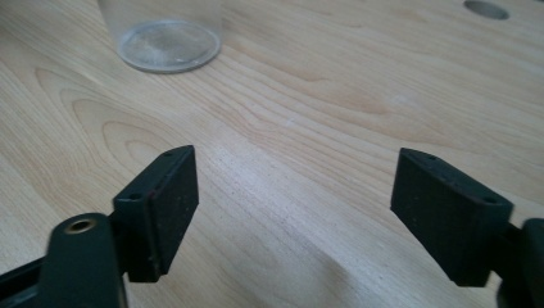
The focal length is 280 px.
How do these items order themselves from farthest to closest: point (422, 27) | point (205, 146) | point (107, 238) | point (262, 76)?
point (422, 27), point (262, 76), point (205, 146), point (107, 238)

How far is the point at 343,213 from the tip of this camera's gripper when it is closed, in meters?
0.043

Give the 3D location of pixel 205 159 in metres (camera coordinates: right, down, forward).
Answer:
(-0.035, 0.003, 0.150)

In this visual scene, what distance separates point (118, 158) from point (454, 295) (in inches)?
6.73

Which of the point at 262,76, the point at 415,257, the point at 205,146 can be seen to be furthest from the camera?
the point at 262,76

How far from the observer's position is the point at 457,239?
6.9cm

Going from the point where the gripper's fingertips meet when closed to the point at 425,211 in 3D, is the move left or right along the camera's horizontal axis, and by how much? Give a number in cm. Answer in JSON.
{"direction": "right", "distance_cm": 3.6}

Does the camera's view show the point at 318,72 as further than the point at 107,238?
Yes

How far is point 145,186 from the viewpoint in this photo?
0.222 ft

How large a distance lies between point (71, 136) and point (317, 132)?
13.9 cm

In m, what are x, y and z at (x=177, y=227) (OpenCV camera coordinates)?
(-0.026, 0.021, 0.078)

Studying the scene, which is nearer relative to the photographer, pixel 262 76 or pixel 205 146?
pixel 205 146

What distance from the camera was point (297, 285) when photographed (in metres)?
0.115

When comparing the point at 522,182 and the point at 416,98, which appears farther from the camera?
the point at 416,98

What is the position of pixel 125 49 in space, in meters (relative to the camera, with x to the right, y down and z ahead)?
(-0.095, -0.068, 0.180)

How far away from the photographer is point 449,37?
26.3 cm

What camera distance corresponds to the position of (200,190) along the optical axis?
5.45 inches

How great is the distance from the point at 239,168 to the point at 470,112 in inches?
6.66

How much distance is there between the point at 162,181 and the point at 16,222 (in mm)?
100

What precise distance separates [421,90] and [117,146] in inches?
8.21

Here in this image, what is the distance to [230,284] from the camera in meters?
0.113

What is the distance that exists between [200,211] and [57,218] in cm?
6.3

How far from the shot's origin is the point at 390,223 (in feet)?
0.446

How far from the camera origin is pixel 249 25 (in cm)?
24.5

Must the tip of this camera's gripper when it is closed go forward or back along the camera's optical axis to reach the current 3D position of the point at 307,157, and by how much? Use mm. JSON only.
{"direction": "forward", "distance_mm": 45}

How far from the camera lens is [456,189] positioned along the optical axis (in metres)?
0.069

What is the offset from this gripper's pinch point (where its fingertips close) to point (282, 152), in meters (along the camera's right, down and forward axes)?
(-0.002, -0.008, 0.046)
